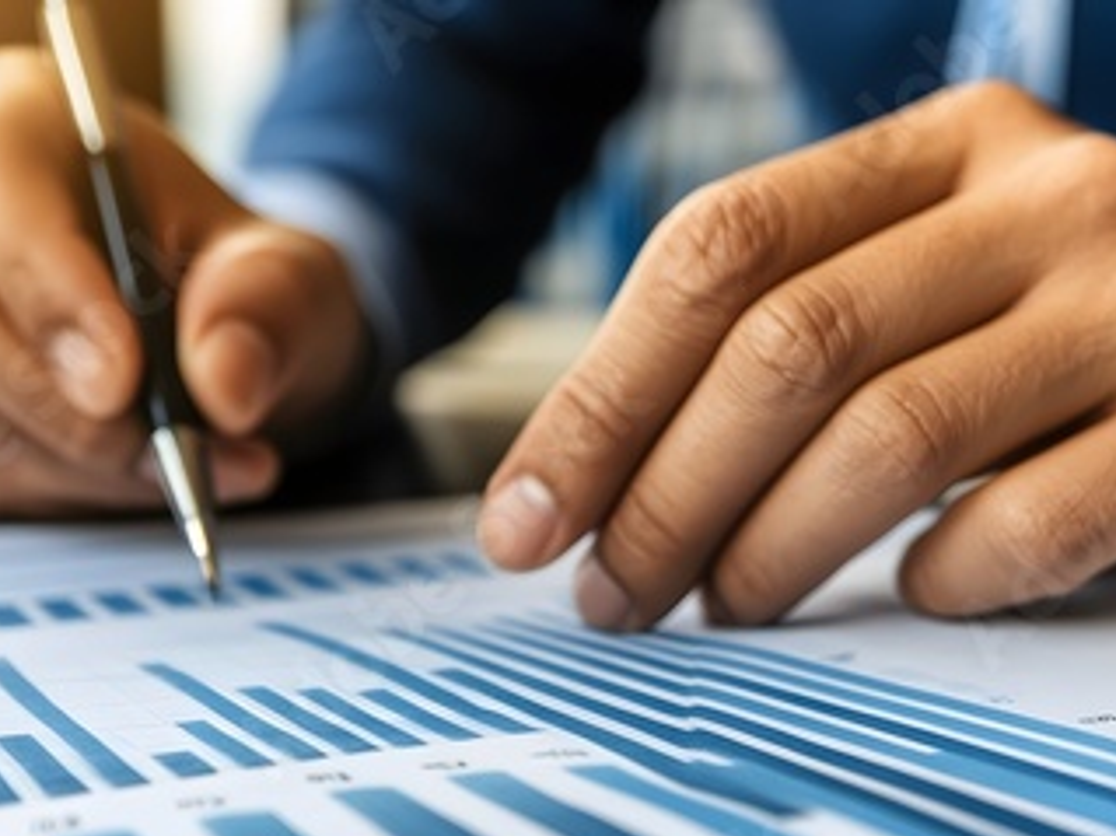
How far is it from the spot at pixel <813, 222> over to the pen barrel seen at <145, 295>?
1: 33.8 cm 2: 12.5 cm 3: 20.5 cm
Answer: 2
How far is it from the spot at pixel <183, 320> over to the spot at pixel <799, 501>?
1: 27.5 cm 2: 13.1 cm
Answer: 2
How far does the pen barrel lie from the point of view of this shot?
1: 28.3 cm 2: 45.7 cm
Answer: 2
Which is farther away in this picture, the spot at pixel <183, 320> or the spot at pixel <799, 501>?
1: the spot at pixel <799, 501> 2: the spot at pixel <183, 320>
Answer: 2
